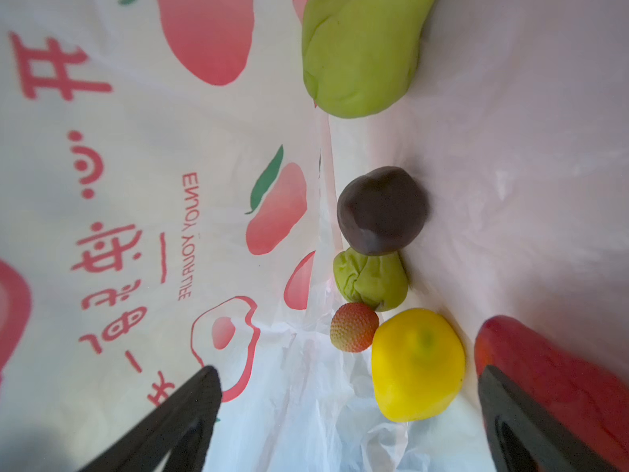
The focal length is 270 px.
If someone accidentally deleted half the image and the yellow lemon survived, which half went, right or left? left
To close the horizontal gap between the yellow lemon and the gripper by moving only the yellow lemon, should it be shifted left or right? left
